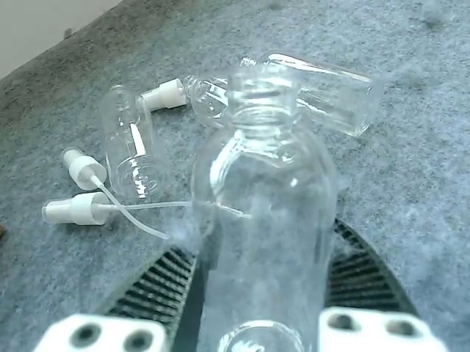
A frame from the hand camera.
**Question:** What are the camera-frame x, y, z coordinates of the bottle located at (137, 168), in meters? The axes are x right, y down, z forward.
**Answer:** (-0.077, -0.005, 0.265)

